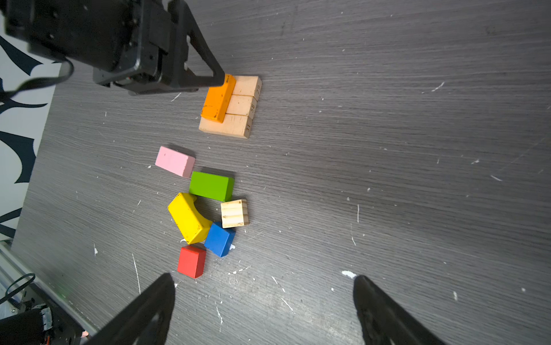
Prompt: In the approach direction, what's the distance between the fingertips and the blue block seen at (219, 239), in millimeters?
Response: 114 millimeters

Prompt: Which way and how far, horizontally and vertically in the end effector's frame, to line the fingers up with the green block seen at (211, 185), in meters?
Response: left: 0.065 meters, down: 0.037 meters

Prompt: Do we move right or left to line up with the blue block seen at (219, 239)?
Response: left

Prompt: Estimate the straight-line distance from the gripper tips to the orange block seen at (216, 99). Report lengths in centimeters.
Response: 21.7 centimeters

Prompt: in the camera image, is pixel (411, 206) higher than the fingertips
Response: yes

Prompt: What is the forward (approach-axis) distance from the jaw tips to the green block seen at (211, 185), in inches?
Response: 6.1 inches

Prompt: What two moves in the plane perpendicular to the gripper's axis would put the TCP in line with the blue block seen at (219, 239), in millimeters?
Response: left: 52 millimeters, down: 84 millimeters

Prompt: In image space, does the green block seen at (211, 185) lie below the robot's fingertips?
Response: no

